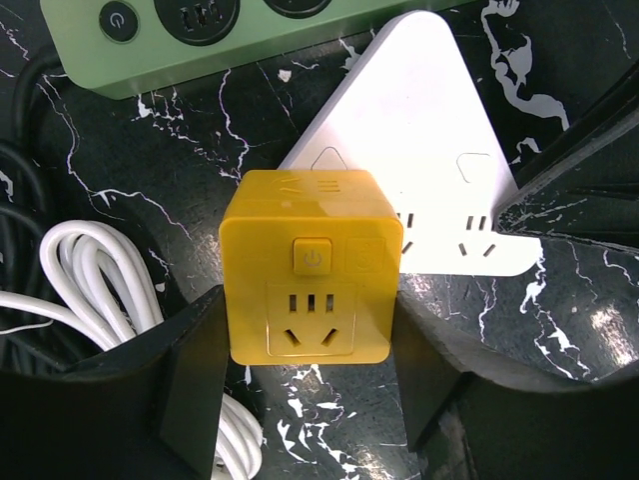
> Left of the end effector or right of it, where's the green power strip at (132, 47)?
Left.
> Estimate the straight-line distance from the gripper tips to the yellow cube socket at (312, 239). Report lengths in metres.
0.033 m.
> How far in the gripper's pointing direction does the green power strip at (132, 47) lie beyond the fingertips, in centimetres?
9.3 cm.
